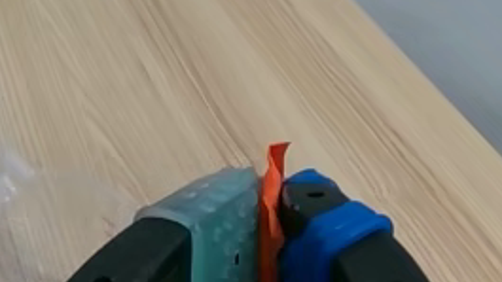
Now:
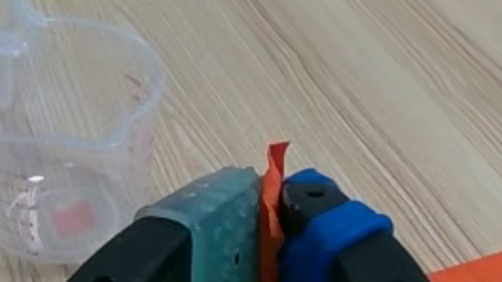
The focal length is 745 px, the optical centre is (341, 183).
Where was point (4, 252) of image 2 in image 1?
out of view
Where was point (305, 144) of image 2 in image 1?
hidden
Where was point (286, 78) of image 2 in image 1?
hidden
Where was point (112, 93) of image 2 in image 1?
[89, 227]
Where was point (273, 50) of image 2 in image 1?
[229, 157]
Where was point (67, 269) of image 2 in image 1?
out of view
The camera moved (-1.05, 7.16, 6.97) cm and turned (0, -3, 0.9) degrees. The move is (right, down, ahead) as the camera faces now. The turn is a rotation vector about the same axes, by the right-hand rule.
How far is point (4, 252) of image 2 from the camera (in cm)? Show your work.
Match in image 1: out of view, so can't triangulate
Depth by eye ≈ 34.3 cm
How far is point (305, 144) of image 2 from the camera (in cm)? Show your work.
Match in image 1: hidden, so can't triangulate
Depth by eye ≈ 43.5 cm
